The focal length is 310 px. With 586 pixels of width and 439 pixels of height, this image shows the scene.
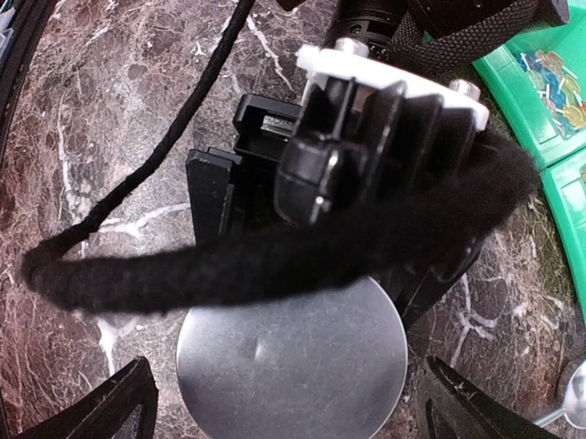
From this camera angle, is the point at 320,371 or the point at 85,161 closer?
the point at 320,371

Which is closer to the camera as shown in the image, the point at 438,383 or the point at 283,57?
the point at 438,383

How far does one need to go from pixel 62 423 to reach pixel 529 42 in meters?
0.38

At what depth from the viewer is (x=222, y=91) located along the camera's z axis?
0.654ft

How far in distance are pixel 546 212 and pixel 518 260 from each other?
5.3 cm

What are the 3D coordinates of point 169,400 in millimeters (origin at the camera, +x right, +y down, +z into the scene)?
(-66, 103, 151)

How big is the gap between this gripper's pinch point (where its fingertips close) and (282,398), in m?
0.008

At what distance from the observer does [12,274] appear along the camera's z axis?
164mm

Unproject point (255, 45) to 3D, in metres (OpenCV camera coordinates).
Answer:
(-0.022, -0.131, 0.210)

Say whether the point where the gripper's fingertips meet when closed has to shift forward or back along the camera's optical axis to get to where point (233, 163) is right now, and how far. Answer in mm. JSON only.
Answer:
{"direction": "forward", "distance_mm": 22}

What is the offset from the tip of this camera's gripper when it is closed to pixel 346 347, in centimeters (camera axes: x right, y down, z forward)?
(2.1, -0.8, 0.6)

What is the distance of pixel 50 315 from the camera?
15.9cm

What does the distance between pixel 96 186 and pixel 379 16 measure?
19.3 cm

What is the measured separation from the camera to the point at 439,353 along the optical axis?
0.16 meters

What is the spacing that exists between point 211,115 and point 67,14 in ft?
0.78

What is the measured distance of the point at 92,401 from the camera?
6.2 centimetres

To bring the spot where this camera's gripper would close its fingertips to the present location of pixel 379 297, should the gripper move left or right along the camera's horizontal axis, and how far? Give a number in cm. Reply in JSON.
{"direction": "right", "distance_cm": 3.3}

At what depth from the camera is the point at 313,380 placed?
0.10 meters

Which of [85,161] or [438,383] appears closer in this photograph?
[438,383]

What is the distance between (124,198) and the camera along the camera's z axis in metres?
0.18

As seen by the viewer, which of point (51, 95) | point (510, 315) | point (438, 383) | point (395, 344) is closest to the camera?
point (438, 383)

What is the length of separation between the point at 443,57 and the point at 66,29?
0.33m

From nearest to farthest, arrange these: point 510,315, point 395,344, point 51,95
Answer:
point 395,344 → point 510,315 → point 51,95

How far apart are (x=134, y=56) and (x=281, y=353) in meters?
0.24

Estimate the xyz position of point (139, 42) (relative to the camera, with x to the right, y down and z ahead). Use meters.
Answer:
(-0.119, -0.146, 0.211)

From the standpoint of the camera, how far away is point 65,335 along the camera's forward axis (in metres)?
0.16

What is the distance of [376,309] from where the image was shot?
0.10 metres
